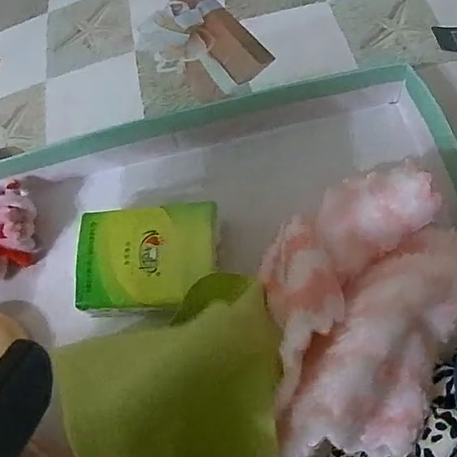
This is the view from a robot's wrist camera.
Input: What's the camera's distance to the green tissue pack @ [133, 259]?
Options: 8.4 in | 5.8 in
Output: 8.4 in
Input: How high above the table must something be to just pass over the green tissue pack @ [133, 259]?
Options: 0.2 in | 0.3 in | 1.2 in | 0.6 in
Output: 1.2 in
